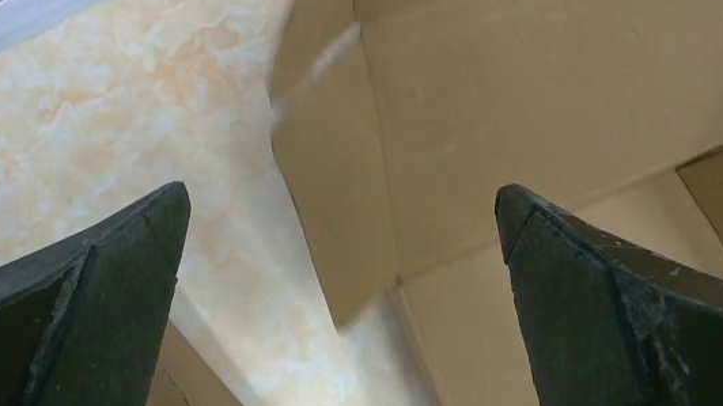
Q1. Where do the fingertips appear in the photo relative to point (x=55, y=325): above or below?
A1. above

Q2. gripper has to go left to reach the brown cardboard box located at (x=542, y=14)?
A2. no

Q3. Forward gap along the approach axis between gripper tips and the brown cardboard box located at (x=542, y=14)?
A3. approx. 10.9cm

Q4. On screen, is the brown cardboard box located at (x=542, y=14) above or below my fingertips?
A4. above

